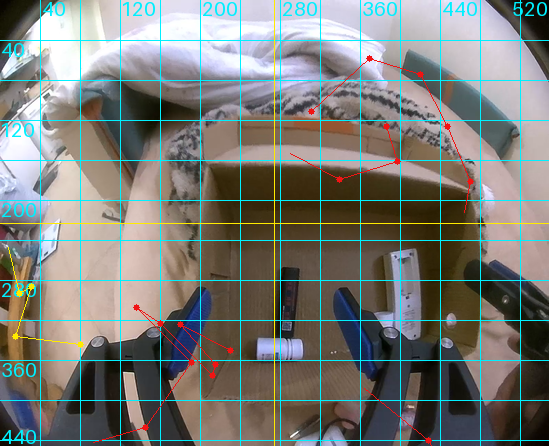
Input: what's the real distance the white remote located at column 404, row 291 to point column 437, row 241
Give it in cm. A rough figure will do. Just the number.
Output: 9
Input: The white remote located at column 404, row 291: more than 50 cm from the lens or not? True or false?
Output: false
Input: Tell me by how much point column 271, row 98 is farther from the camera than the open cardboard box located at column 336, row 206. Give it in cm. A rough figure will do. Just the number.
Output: 19
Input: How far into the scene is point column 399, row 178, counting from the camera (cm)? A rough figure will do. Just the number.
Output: 16
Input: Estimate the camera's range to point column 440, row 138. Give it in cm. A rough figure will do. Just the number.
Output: 30
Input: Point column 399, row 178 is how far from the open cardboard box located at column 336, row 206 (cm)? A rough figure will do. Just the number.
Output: 9
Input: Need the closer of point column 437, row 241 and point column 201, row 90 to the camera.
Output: point column 437, row 241
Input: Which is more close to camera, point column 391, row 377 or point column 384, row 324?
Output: point column 391, row 377
